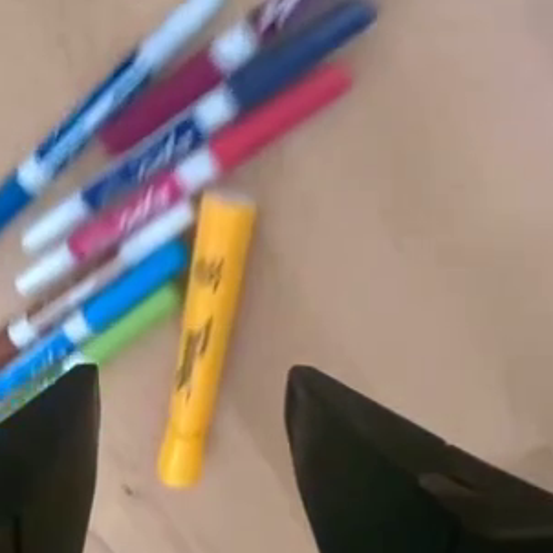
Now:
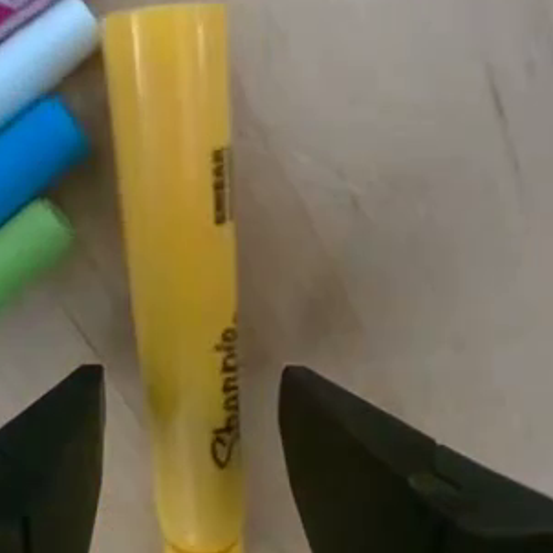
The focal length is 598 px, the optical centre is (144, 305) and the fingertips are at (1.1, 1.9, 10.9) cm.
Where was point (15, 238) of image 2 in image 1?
[155, 300]
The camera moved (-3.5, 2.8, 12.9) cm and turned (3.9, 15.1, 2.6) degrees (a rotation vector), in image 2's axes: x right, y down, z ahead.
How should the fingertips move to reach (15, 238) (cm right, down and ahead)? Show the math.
Same point in image 1: (155, 300)
Lens distortion: small
With the camera's turn undone = (155, 300) rotated by (-3.9, -15.1, -2.6) degrees = (-5, 345)
Parallax in y = 345 - 238 = 107 px
Pixels from centre = 345 - 305 = 40 px
Depth = (focal length * move down - pixels from centre * move ahead) / parallax = (598 * 2.8 - 40 * 12.9) / 107 = (1674.4 - 516) / 107 = 1158.4 / 107 = 10.8 cm
Right of the camera = (x - centre x) * depth / focal length = (15 - 144) * 10.8 / 598 = -2.3 cm
Down from the camera = (y - centre y) * depth / focal length = (238 - 305) * 10.8 / 598 = -1.2 cm
Offset = (right, down, depth) - fingertips = (-2.3, -1.2, 10.8) - (1.1, 1.9, 10.9) = (-3.4, -3.1, -0.1) cm
Is that point where the fingertips would close? no
